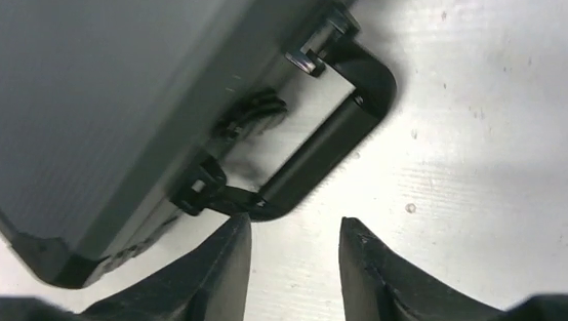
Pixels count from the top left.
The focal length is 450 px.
The distance from the camera to the handle located at (323, 152) comes out to 26 centimetres.
Out of point (189, 313) and point (270, 123), closest to the camera is point (189, 313).
The camera is separated from point (442, 101) by 25 centimetres.
Seen from the camera, point (178, 148) lies at a depth of 23 centimetres.
The handle located at (323, 152) and point (189, 313) are 20 centimetres apart.
The camera depth at point (159, 189) is 25 centimetres.
From the viewpoint of this photo, point (386, 235) is 29 centimetres away.
As the crow flies, point (535, 85) to point (270, 123) is 15 centimetres.
